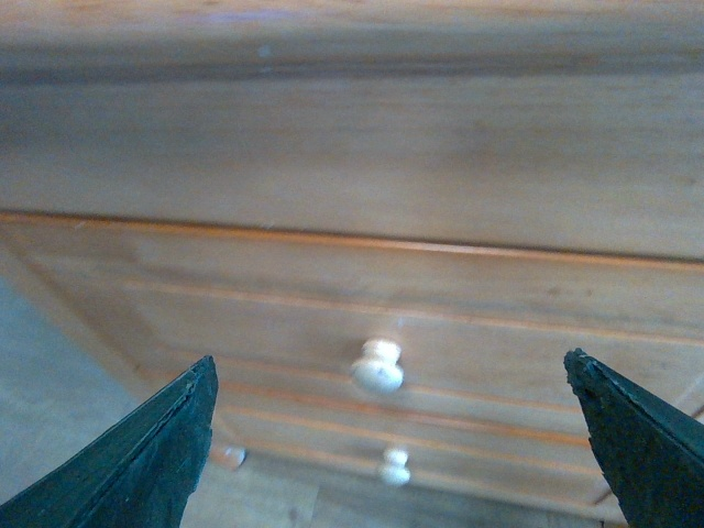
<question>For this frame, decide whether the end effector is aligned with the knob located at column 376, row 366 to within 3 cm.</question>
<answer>no</answer>
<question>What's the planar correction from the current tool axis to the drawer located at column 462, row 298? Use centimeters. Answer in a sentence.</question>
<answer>The in-plane displacement from the gripper axis to the drawer located at column 462, row 298 amounts to 3.4 cm right and 2.4 cm down.</answer>
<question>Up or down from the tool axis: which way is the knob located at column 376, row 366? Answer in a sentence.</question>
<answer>In the tool frame, pointing straight at the knob located at column 376, row 366 requires the gripper to move down.</answer>
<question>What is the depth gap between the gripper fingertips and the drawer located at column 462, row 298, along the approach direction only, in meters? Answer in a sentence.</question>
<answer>The axial distance from the jaws to the drawer located at column 462, row 298 is 0.065 m.</answer>
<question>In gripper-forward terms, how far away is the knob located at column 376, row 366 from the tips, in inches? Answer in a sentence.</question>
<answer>To be level with the knob located at column 376, row 366, the gripper must still advance 3.0 in.</answer>
